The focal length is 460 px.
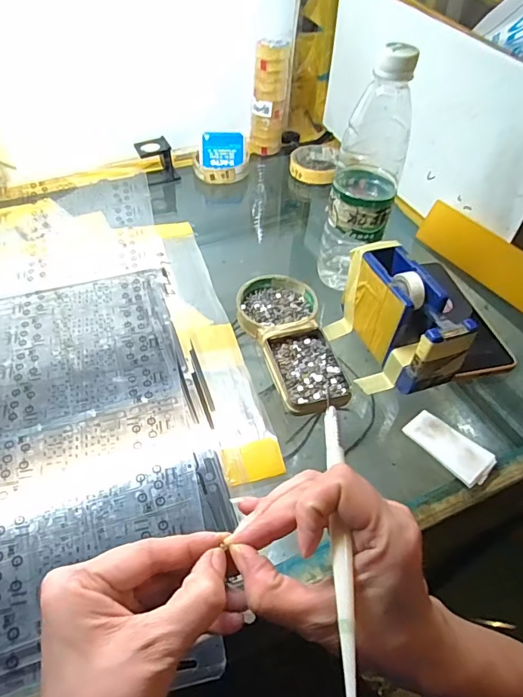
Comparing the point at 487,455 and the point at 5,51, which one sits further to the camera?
the point at 5,51

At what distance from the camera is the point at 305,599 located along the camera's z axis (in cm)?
20.7

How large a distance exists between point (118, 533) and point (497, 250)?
0.494 metres

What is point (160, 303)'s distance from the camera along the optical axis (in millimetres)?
488

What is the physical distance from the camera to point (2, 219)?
0.566 meters

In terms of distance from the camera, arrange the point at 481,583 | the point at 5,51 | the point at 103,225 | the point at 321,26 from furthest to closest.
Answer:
the point at 481,583
the point at 321,26
the point at 5,51
the point at 103,225

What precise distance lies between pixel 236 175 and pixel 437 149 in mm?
276

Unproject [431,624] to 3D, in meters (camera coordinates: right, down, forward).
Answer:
(0.084, 0.137, 0.225)

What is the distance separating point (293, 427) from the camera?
0.606 meters

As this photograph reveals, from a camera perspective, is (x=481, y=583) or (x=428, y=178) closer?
(x=428, y=178)

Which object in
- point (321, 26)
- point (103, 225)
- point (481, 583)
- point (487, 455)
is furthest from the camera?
point (481, 583)

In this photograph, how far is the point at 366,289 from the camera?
1.473 feet

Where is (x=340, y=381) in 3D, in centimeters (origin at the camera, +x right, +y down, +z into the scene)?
(7.3, 3.1, 42.6)

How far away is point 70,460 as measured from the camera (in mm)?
353

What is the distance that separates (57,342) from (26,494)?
0.159 meters

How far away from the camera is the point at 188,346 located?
0.446 metres

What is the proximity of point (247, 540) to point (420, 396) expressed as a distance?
0.519 metres

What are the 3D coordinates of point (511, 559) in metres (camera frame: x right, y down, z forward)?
(0.608, 0.516, 1.122)

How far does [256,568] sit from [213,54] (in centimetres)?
75.2

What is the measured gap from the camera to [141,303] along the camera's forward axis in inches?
19.04

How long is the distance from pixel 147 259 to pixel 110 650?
0.428m

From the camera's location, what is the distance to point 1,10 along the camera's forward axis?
656mm

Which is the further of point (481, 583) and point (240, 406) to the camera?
point (481, 583)
